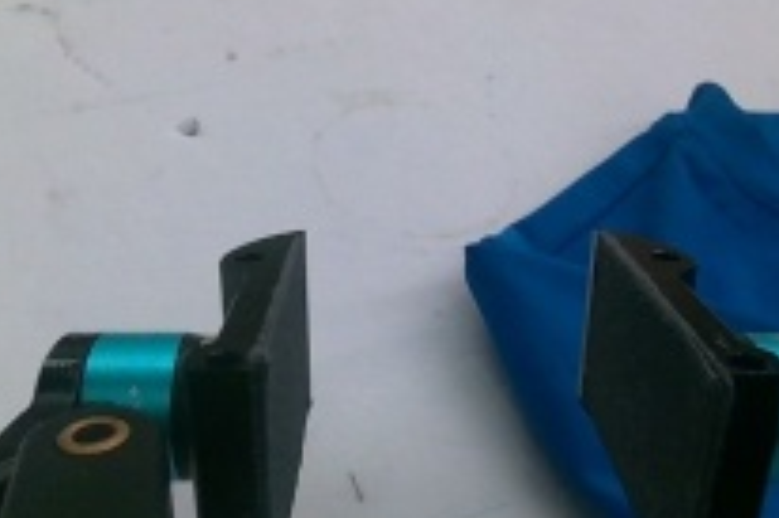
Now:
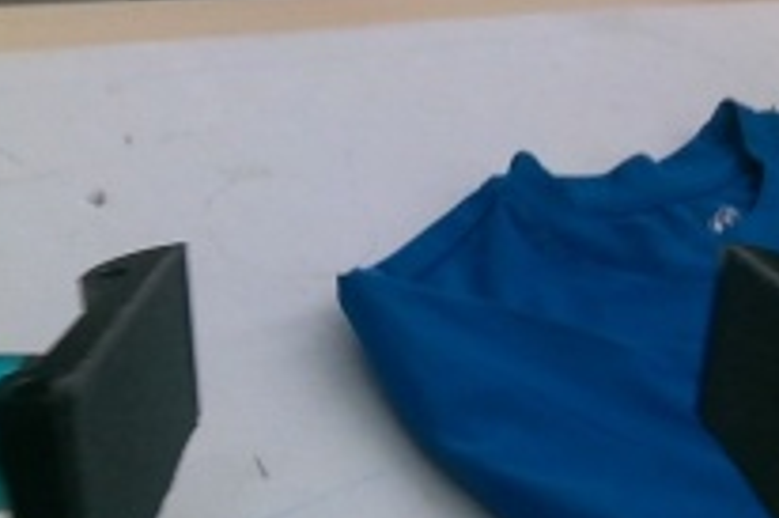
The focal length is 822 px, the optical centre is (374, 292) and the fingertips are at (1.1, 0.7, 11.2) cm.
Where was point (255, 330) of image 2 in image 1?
[363, 304]
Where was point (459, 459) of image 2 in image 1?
[598, 494]
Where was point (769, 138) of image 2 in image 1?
out of view
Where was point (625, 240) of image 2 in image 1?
out of view
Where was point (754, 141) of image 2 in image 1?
out of view
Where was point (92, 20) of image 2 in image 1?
out of view
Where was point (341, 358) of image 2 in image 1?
[463, 347]
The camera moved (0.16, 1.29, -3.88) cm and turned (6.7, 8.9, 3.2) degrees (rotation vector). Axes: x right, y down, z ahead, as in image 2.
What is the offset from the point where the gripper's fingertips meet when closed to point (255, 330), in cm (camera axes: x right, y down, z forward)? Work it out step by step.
In image 1: (363, 304)
Lens distortion: small
With the camera's turn undone = (363, 304) rotated by (-6.7, -8.9, -3.2) degrees = (237, 406)
Parallax in y = 406 − 330 = 76 px
Pixels from centre = 406 − 292 = 114 px
Depth = (focal length × move down − pixels from centre × move ahead) / parallax = (822 × 1.29 − 114 × (-3.88)) / 76 = (1060.38 − (-442.32)) / 76 = 1502.7 / 76 = 19.8 cm
Right of the camera = (x − centre x) × depth / focal length = (255 − 374) × 19.8 / 822 = -2.9 cm
Down from the camera = (y − centre y) × depth / focal length = (330 − 292) × 19.8 / 822 = 0.9 cm
From the fingertips = (right, down, depth) − fingertips = (-2.9, 0.9, 19.8) − (1.1, 0.7, 11.2) = (-4.0, 0.2, 8.6) cm
Is that point where the fingertips would close? no
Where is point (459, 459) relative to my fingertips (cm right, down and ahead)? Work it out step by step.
In image 1: (598, 494)
Lens distortion: small
With the camera's turn undone = (598, 494) rotated by (-6.7, -8.9, -3.2) degrees = (484, 582)
Parallax in y = 582 − 459 = 123 px
Pixels from centre = 582 − 292 = 290 px
Depth = (focal length × move down − pixels from centre × move ahead) / parallax = (822 × 1.29 − 290 × (-3.88)) / 123 = (1060.38 − (-1125.2)) / 123 = 2185.58 / 123 = 17.8 cm
Right of the camera = (x − centre x) × depth / focal length = (459 − 374) × 17.8 / 822 = 1.8 cm
Down from the camera = (y − centre y) × depth / focal length = (459 − 292) × 17.8 / 822 = 3.6 cm
From the fingertips = (right, down, depth) − fingertips = (1.8, 3.6, 17.8) − (1.1, 0.7, 11.2) = (0.7, 2.9, 6.6) cm
Is that point where the fingertips would close? no
